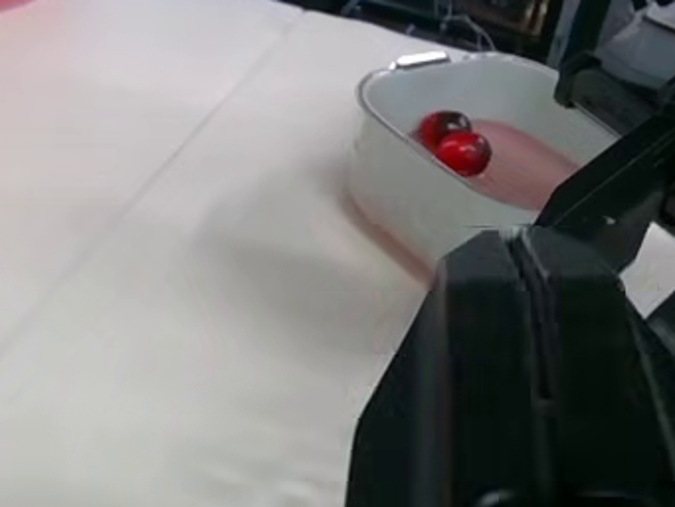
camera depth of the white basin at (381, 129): 39 cm
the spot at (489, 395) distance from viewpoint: 6 cm
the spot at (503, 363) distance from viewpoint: 7 cm
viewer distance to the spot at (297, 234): 43 cm
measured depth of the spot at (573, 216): 14 cm
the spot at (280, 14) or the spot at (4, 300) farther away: the spot at (280, 14)
